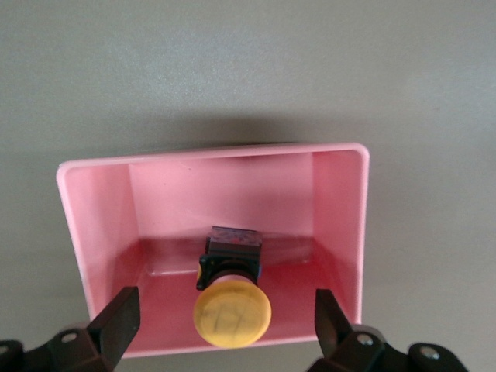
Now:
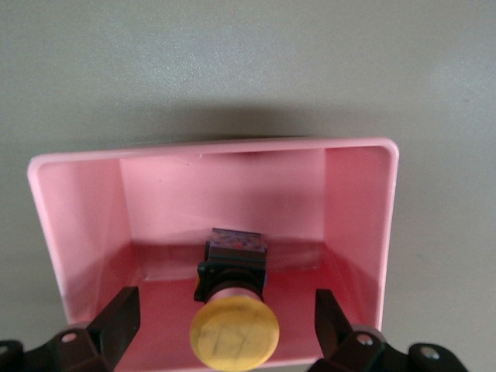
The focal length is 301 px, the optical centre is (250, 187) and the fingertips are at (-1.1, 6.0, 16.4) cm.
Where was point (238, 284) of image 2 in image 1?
[235, 272]
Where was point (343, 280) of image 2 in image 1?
[330, 272]
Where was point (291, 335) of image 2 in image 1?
[284, 319]
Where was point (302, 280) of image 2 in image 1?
[294, 272]
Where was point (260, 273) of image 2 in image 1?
[255, 263]
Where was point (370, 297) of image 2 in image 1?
[352, 287]
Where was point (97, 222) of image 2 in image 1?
[111, 222]
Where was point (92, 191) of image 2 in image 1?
[107, 193]
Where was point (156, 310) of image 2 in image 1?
[162, 300]
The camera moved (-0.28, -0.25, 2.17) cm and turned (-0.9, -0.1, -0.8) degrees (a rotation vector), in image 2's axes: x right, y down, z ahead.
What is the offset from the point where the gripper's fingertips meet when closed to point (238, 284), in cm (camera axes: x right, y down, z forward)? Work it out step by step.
Match in image 1: (235, 272)
Lens distortion: small
With the camera's turn undone = (235, 272) rotated by (0.9, 0.1, 0.8) degrees = (234, 267)
Parallax in y = 267 - 284 = -17 px
Pixels from centre = 267 - 187 = 80 px
Depth = (focal length × move down - pixels from centre × move ahead) / parallax = (301 × (-0.25) - 80 × 2.17) / (-17) = (-75.25 - 173.6) / (-17) = -248.85 / (-17) = 14.6 cm
Right of the camera = (x - centre x) × depth / focal length = (238 - 250) × 14.6 / 301 = -0.6 cm
Down from the camera = (y - centre y) × depth / focal length = (284 - 187) × 14.6 / 301 = 4.7 cm
Offset = (right, down, depth) - fingertips = (-0.6, 4.7, 14.6) - (-1.1, 6.0, 16.4) = (0.5, -1.3, -1.8) cm
Would closing now pinch that exact spot? maybe
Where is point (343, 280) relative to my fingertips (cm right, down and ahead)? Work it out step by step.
Match in image 1: (330, 272)
Lens distortion: small
With the camera's turn undone = (330, 272) rotated by (0.9, 0.1, 0.8) degrees = (329, 268)
Parallax in x = 329 - 343 = -14 px
Pixels from centre = 329 - 250 = 79 px
Depth = (focal length × move right - pixels from centre × move ahead) / parallax = (301 × (-0.28) - 79 × 2.17) / (-14) = (-84.28 - 171.43) / (-14) = -255.71 / (-14) = 18.3 cm
Right of the camera = (x - centre x) × depth / focal length = (343 - 250) × 18.3 / 301 = 5.7 cm
Down from the camera = (y - centre y) × depth / focal length = (280 - 187) × 18.3 / 301 = 5.7 cm
Offset = (right, down, depth) - fingertips = (5.7, 5.7, 18.3) - (-1.1, 6.0, 16.4) = (6.8, -0.3, 1.9) cm
Would closing now pinch that exact spot? no
